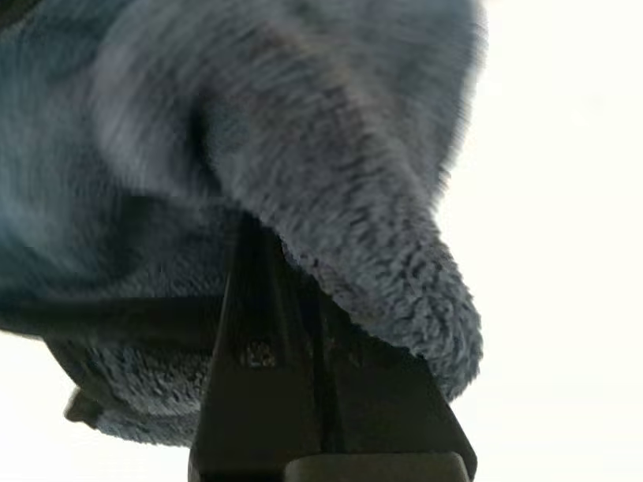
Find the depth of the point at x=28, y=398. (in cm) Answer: Approx. 17.1 cm.
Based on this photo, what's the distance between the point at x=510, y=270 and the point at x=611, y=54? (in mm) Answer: Approx. 75 mm.
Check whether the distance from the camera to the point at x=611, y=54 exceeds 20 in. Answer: No.
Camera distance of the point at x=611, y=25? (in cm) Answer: Approx. 16.9 cm.
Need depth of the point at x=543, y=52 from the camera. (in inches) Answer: Approx. 6.8 in.
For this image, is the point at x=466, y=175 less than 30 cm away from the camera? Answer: Yes.
